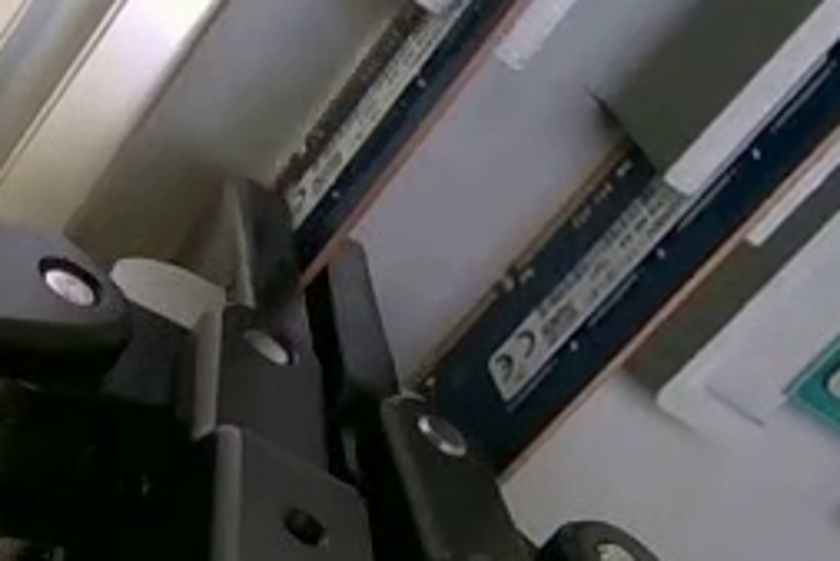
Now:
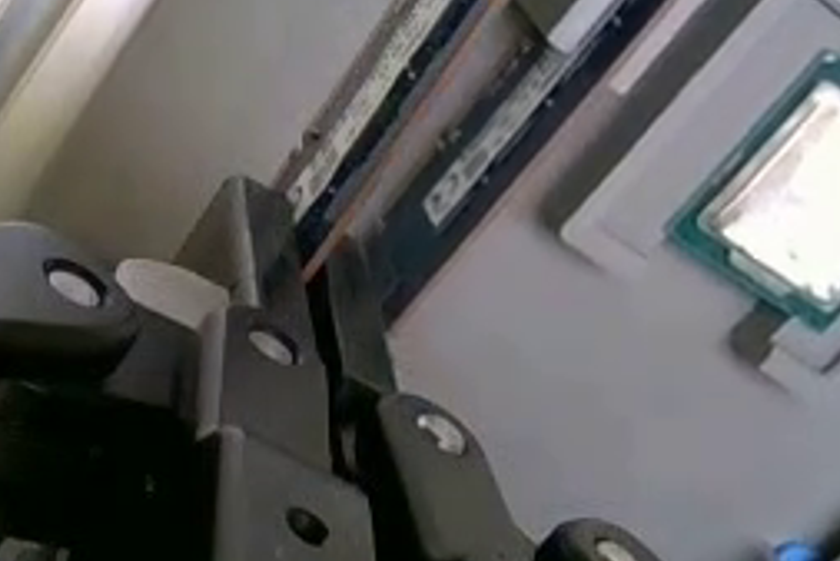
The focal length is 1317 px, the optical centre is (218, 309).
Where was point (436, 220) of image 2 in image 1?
[507, 392]
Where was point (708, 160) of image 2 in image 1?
out of view
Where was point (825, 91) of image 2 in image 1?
out of view
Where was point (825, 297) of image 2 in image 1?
out of view
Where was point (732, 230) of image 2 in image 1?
out of view
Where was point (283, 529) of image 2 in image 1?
on the gripper
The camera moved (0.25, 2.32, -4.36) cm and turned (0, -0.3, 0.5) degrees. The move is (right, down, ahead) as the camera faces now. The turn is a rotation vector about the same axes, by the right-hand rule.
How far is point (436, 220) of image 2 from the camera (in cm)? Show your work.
Match in image 1: (507, 392)
Lens distortion: small
With the camera's turn undone = (507, 392) rotated by (0, 0.3, -0.5) degrees = (515, 390)
Shift in y = 390 - 220 = 170 px
Pixels from centre = 390 - 309 = 81 px
Depth = (focal length × move down - pixels from centre × move ahead) / shift = (1317 × 2.32 - 81 × (-4.36)) / 170 = (3055.44 - (-353.16)) / 170 = 3408.6 / 170 = 20.1 cm
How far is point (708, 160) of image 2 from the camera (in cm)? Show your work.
Match in image 1: out of view, so can't triangulate
Estimated depth ≈ 20.9 cm
